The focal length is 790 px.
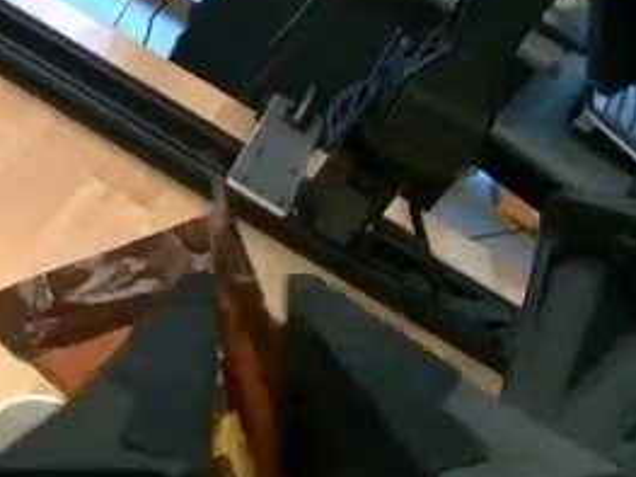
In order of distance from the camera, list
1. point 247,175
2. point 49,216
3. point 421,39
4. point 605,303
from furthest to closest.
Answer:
1. point 247,175
2. point 421,39
3. point 49,216
4. point 605,303

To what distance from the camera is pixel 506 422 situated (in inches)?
2.79

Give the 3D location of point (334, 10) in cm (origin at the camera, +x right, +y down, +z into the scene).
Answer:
(1.7, -24.3, 84.2)

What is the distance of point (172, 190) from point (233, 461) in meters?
0.467

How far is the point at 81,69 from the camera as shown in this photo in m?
0.579

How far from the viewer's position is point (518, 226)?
32.74 inches

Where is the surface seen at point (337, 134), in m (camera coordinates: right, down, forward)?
(0.012, -0.072, 0.547)

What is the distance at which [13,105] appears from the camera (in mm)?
520

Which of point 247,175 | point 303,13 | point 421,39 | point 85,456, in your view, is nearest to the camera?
point 85,456

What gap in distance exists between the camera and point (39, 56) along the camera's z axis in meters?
0.564

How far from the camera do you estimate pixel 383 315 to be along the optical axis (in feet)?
1.903

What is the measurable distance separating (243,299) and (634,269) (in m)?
0.084

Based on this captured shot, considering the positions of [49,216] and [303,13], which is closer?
[49,216]

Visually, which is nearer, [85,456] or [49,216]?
[85,456]

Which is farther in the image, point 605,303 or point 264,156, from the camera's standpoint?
point 264,156

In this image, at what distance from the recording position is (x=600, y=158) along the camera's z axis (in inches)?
36.51

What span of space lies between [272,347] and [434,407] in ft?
0.094

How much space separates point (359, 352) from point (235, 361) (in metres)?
0.018

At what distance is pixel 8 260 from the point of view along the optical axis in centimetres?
41.3

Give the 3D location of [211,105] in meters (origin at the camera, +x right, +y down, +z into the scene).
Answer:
(-0.091, -0.113, 0.661)

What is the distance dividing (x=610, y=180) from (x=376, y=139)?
0.449 m

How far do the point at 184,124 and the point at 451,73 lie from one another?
0.681 feet

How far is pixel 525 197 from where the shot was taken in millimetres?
861
